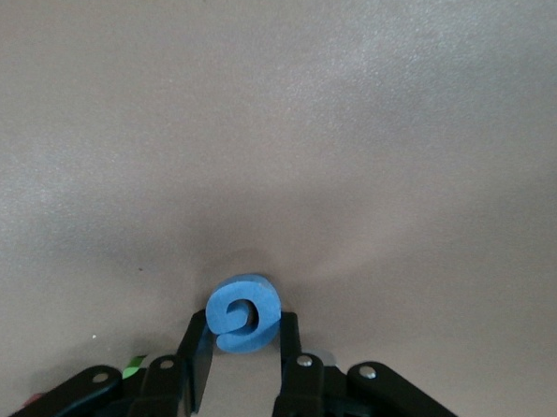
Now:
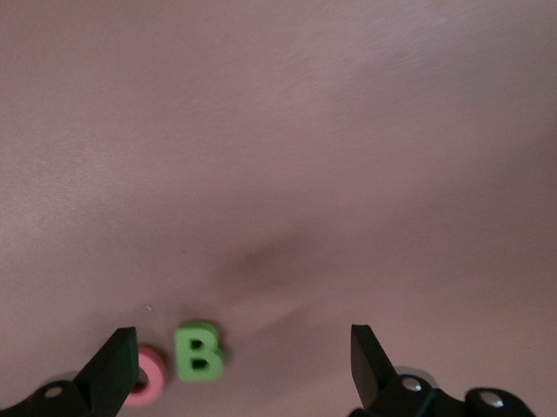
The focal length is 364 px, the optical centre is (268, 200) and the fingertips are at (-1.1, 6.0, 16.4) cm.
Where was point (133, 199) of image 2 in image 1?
[81, 200]
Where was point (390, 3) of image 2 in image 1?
out of view
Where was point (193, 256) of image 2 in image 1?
[152, 275]
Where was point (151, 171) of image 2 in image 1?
[104, 166]
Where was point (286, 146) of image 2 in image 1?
[278, 143]
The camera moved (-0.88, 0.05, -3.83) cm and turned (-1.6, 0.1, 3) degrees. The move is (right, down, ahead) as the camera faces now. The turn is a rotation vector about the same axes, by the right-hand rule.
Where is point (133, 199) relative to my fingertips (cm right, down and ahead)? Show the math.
In image 1: (81, 200)
Lens distortion: small
With the camera's turn undone = (81, 200) rotated by (1.6, -0.1, -3) degrees = (80, 200)
Disparity in x = 80 - 133 = -53 px
Pixels from centre = 80 - 268 = -188 px
Depth = (focal length · move right - pixels from centre · move ahead) / disparity = (364 · (-0.88) - (-188) · (-3.83)) / (-53) = (-320.32 - 720.04) / (-53) = -1040.36 / (-53) = 19.6 cm
Right of the camera = (x - centre x) · depth / focal length = (133 - 268) · 19.6 / 364 = -7.3 cm
Down from the camera = (y - centre y) · depth / focal length = (199 - 200) · 19.6 / 364 = -0.1 cm
From the fingertips = (right, down, depth) - fingertips = (-7.3, -0.1, 19.6) - (-1.1, 6.0, 16.4) = (-6.2, -6.1, 3.2) cm
Between the fingers? no
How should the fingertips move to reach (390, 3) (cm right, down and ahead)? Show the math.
In image 1: out of view, so can't triangulate
Estimated depth ≈ 17.5 cm
Right of the camera ≈ 6.0 cm
Down from the camera ≈ -9.6 cm
From the fingertips = (right, down, depth) - fingertips = (6.0, -9.6, 17.5) - (-1.1, 6.0, 16.4) = (7.1, -15.6, 1.1) cm
Between the fingers? no
